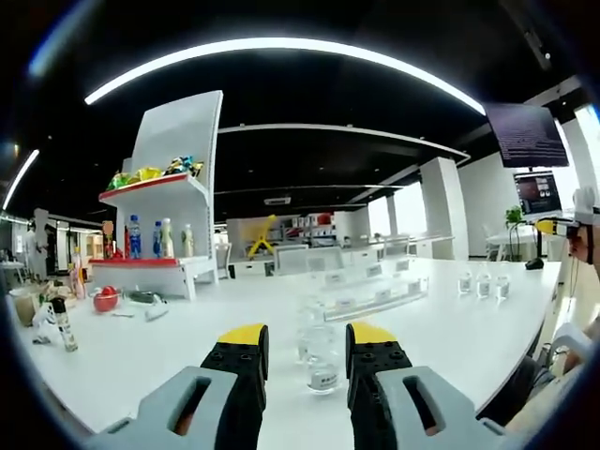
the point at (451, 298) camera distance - 1.4 feet
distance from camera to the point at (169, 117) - 3.4 feet
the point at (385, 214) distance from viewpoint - 19.6 feet
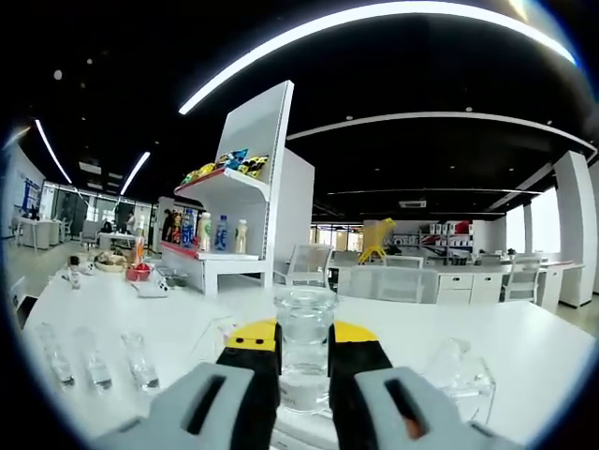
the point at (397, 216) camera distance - 19.1 feet
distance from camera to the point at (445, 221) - 17.2 feet
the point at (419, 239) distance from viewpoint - 18.2 feet
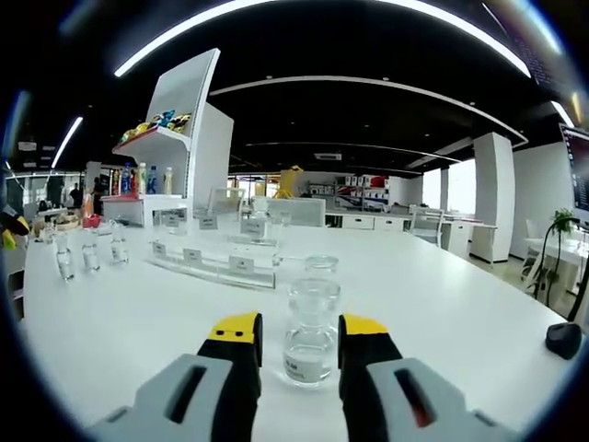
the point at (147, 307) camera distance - 0.6 feet
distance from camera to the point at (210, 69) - 3.2 feet
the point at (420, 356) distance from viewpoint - 0.5 feet
